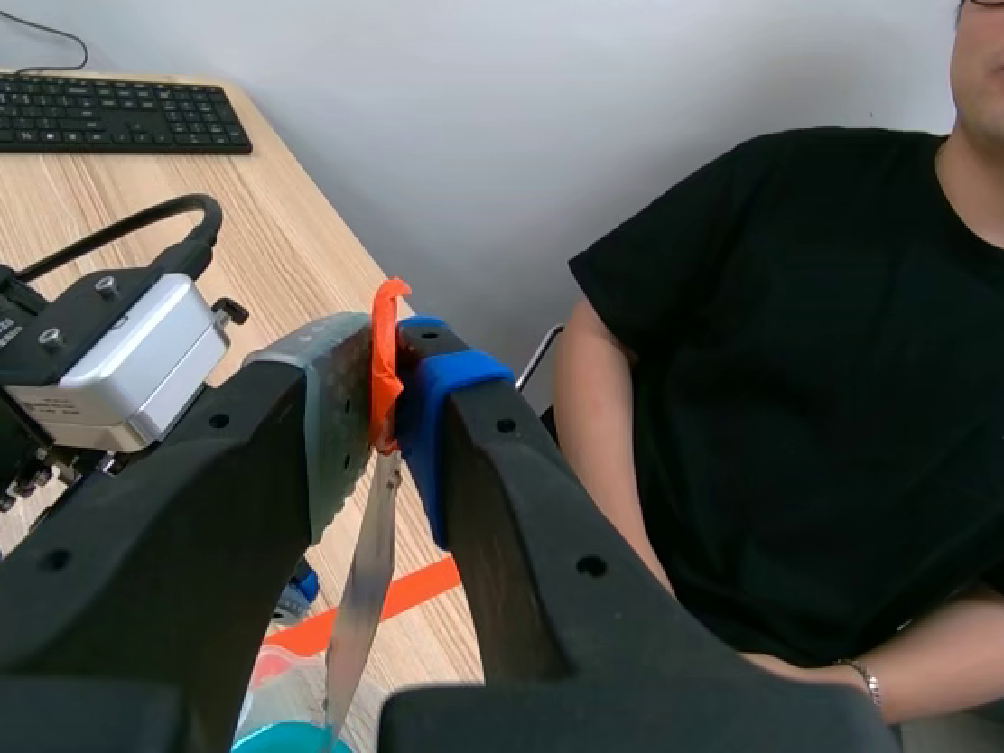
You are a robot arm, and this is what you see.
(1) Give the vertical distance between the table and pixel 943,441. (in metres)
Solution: 0.126 meters.
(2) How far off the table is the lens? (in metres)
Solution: 0.403 meters.
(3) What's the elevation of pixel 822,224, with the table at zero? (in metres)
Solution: 0.205 meters.
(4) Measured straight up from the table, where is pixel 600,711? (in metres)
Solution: 0.363 meters.
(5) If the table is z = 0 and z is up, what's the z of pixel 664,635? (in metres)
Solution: 0.354 meters.
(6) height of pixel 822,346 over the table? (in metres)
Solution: 0.134 meters.
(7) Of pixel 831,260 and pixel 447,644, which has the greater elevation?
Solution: Pixel 831,260.
